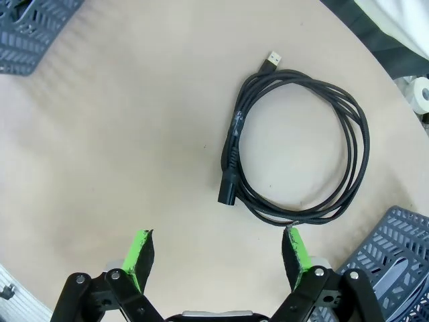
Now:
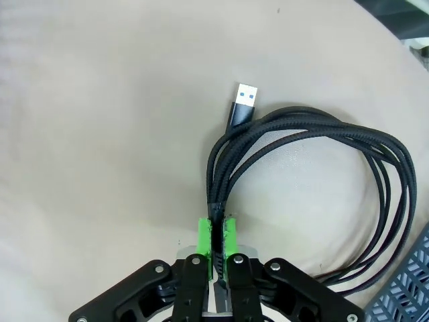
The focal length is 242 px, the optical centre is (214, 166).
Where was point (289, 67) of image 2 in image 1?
[302, 52]
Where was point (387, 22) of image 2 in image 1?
[371, 45]
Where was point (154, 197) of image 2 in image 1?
[199, 103]
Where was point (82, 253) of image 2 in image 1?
[121, 137]
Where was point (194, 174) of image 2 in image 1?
[230, 95]
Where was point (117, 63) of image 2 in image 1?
[204, 18]
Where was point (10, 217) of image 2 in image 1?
[68, 97]
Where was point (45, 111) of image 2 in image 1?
[143, 30]
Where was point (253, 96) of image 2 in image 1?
[277, 60]
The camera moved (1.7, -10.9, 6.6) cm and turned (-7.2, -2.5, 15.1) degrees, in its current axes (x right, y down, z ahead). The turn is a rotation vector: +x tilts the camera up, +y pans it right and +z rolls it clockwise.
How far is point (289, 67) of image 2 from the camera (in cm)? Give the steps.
Same point in image 1: (302, 52)
Lens distortion: too large to triangulate
Depth ≈ 14.3 cm
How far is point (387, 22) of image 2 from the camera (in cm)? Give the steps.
Same point in image 1: (371, 45)
Lens distortion: too large to triangulate
Depth ≈ 13.2 cm
